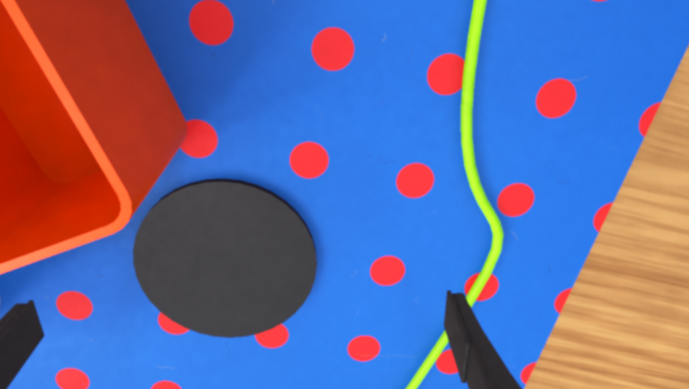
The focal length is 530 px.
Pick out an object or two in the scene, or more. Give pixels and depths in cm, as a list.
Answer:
- coaster (225, 257): 25.6 cm
- bin (16, 126): 22.4 cm

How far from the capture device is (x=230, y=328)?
0.273m

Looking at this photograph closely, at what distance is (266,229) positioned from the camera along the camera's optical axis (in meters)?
0.251

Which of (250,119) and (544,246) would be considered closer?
(250,119)

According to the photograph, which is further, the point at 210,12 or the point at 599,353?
the point at 599,353

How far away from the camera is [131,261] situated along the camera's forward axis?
0.258m

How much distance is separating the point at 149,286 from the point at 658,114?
255mm

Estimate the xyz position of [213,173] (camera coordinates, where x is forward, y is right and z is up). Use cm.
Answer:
(24.2, -6.0, 1.0)

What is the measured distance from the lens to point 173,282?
0.260m

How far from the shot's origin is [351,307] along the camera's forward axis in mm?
277

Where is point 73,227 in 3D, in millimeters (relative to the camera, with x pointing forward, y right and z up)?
(173, -90, -11)

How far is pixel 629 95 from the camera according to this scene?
238 millimetres

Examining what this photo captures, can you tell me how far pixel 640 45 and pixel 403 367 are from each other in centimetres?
19.8

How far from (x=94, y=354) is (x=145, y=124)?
158 millimetres

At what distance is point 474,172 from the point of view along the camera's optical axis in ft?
0.799

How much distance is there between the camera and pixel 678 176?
257 millimetres

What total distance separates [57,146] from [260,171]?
8.9cm

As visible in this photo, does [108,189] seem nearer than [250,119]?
Yes
